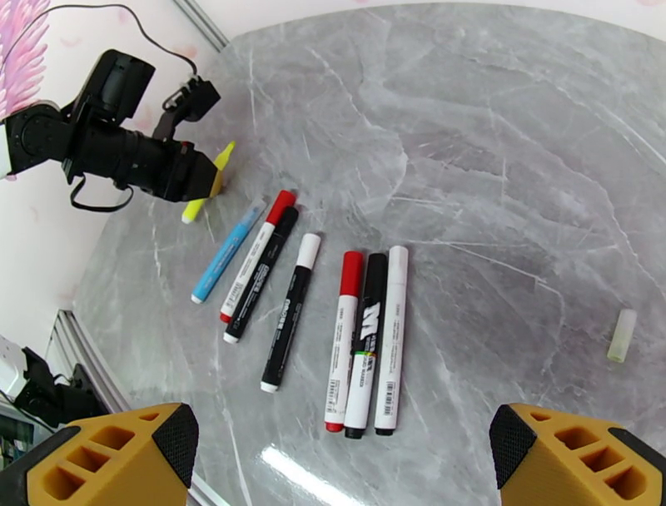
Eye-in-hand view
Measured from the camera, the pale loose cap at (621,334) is 180 mm away.
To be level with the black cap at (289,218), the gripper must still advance 265 mm.
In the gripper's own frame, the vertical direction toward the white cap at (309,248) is down.
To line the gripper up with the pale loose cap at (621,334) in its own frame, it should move 196 mm right and 48 mm down.
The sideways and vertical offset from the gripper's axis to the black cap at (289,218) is 54 mm left and 41 mm down.
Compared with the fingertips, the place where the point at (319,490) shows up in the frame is lower.
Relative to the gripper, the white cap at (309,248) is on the left.
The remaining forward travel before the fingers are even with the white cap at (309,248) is 226 mm.
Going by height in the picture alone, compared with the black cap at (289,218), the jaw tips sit lower.
